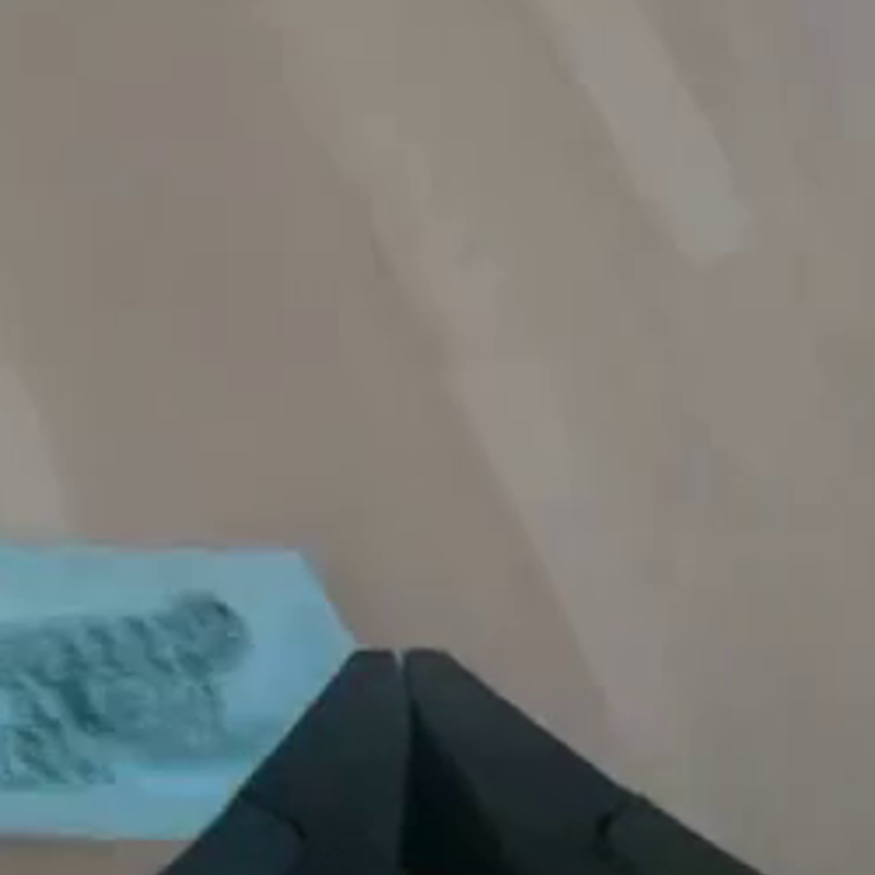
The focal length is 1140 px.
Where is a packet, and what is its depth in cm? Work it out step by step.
Pixel: (82, 687)
Edge pixels: (88, 835), (101, 548)
Size in pixels = √((101 - 88)² + (835 - 548)²) = 287 px
Real size ≈ 3.3 cm
Distance = focal length · real size / size in pixels = 1140 · 3.3 / 287 = 13.1 cm
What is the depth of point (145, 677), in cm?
12.9
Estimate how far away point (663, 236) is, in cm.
14.3
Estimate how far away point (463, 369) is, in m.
0.140
